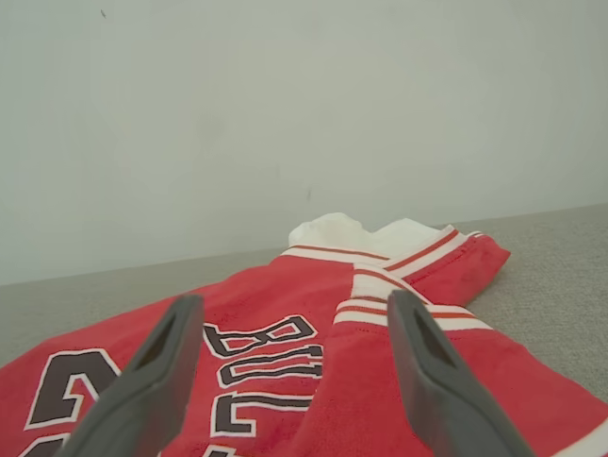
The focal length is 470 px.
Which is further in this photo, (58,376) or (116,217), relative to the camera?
(116,217)

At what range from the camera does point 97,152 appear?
0.621 meters

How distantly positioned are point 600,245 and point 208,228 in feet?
1.519

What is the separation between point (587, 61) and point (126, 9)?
502 millimetres

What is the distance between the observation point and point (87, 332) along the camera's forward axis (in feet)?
0.899

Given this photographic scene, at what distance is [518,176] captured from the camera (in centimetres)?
54.0

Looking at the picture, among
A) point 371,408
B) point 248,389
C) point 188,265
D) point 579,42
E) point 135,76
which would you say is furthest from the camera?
point 135,76

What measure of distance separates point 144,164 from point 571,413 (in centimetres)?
56.4

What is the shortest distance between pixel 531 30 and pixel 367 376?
1.492ft

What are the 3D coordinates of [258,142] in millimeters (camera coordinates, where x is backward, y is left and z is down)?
(-579, 54, -103)

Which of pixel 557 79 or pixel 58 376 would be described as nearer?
pixel 58 376

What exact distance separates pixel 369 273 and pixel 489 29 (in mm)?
362

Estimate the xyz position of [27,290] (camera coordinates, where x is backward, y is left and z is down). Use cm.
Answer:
(-47.2, 28.5, 6.4)

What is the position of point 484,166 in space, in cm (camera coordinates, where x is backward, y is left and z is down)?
(-54.4, -21.2, -7.1)

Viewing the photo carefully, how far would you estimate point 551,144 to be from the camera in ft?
1.715

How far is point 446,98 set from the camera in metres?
0.526

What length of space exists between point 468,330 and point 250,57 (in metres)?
0.433

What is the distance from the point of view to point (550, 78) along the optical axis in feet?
1.646

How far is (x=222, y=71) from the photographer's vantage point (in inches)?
21.92

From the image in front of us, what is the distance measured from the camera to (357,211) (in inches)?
23.14

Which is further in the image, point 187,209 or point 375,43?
point 187,209

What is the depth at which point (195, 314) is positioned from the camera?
0.336 feet

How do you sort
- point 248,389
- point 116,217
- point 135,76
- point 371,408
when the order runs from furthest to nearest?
point 116,217
point 135,76
point 248,389
point 371,408
